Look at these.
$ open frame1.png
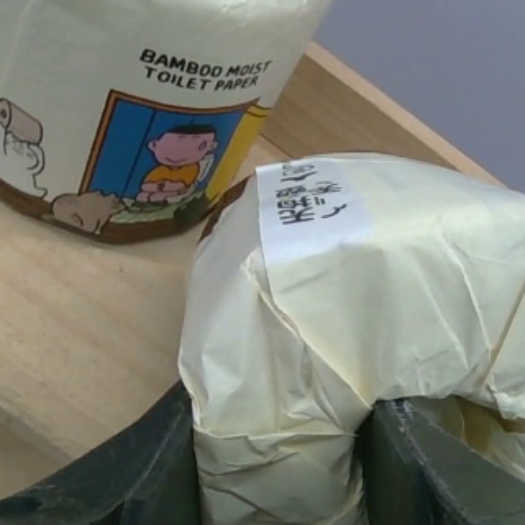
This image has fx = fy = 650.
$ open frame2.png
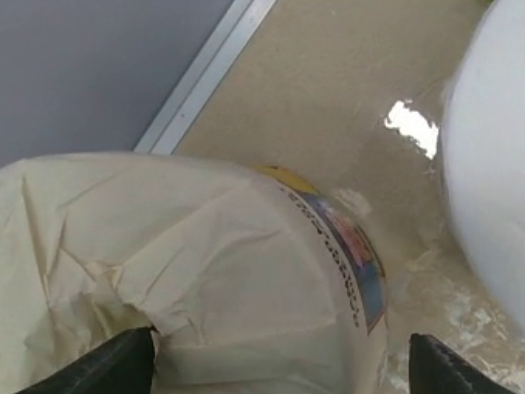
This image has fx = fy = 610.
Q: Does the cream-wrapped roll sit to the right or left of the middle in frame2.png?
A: left
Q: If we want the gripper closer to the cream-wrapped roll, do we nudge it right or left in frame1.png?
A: left
